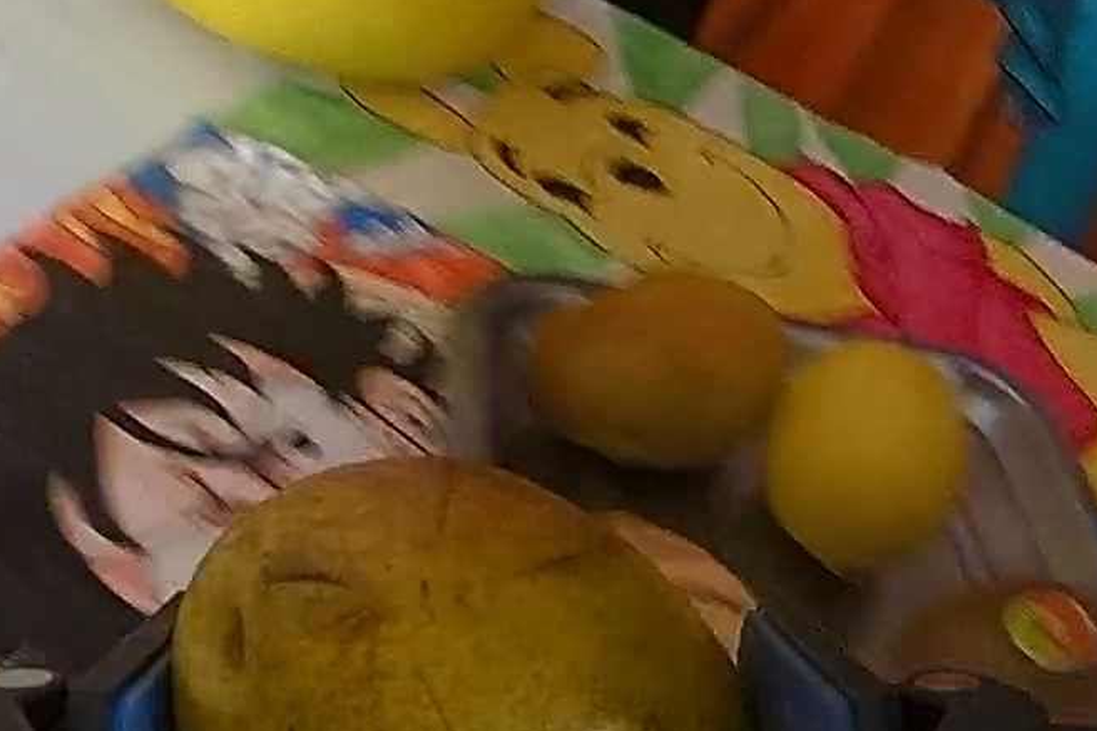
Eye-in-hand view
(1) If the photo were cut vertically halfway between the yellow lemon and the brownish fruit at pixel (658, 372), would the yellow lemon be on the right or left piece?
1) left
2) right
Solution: 2) right
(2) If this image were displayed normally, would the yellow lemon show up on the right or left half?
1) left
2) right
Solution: 2) right
